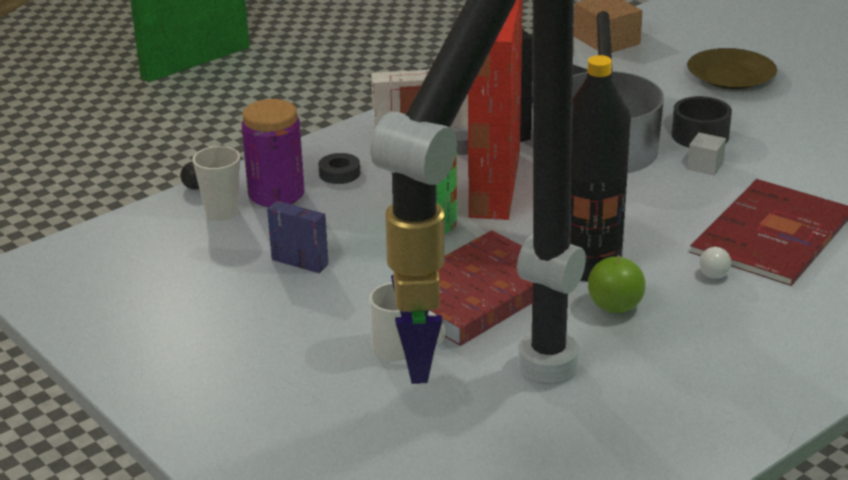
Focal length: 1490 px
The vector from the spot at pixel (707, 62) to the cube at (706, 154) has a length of 1.2 feet.
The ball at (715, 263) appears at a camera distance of 6.6 feet.
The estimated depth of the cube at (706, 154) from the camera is 7.4 feet.
